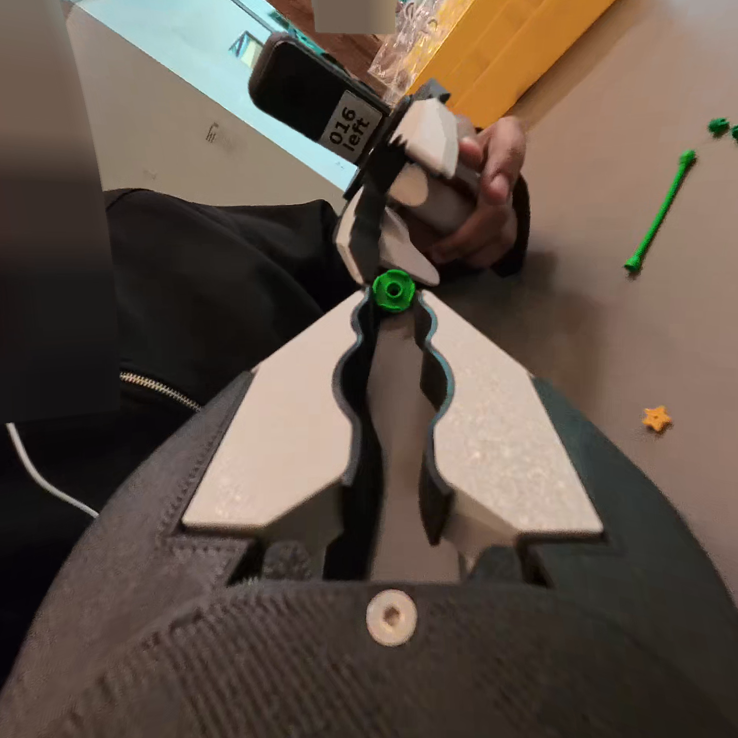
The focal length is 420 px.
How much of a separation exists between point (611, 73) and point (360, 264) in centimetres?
29.0

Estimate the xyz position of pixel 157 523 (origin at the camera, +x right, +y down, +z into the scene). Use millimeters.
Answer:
(-32, 23, 69)

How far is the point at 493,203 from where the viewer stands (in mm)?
193

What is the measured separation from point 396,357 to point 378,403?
4.7 centimetres

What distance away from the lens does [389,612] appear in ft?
0.18

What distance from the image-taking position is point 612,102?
0.898 ft

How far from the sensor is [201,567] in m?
0.06

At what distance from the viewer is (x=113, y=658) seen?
0.171 ft

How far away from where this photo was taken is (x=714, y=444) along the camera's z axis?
14.2cm

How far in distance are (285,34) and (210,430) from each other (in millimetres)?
245

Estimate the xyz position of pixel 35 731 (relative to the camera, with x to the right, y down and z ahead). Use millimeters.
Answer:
(-35, 38, 51)

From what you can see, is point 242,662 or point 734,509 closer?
point 242,662

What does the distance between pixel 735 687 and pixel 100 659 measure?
0.243 feet

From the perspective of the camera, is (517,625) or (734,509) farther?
(734,509)

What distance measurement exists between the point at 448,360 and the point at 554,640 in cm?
5.8

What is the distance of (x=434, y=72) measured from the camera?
1.319 ft

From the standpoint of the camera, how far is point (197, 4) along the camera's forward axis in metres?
3.95

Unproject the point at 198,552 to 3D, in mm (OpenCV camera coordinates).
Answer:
(-24, 26, 65)

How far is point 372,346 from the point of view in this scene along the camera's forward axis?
0.45 m

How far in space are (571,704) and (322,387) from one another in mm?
64
